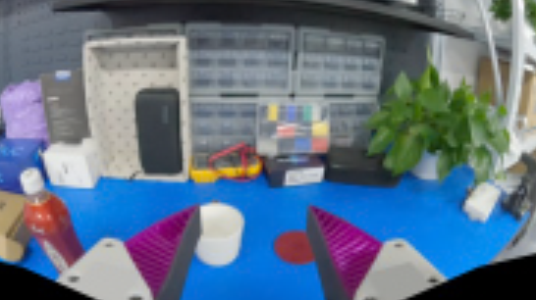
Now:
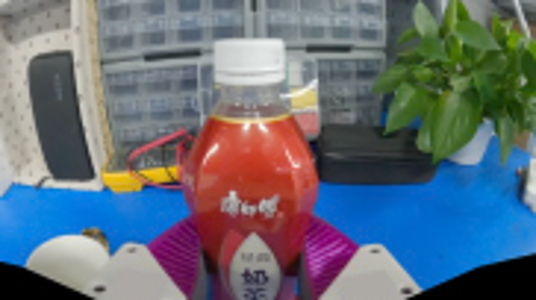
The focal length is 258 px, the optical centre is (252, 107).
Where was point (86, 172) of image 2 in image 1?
[176, 169]
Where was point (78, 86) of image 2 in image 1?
[182, 116]
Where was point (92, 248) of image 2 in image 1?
[223, 209]
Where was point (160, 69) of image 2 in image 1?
[230, 104]
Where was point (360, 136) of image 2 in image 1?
[352, 155]
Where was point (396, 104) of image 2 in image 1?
[376, 137]
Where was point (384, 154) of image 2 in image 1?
[365, 168]
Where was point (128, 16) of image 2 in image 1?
[209, 66]
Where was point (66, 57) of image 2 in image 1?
[172, 95]
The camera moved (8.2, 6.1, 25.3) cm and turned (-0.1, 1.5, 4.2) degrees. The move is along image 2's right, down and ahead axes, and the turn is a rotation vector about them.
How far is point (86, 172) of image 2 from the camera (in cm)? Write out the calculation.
In image 1: (176, 169)
Lens distortion: too large to triangulate
Depth ≈ 35.5 cm
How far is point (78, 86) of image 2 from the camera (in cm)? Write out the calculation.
In image 1: (182, 116)
Lens distortion: too large to triangulate
Depth ≈ 31.2 cm
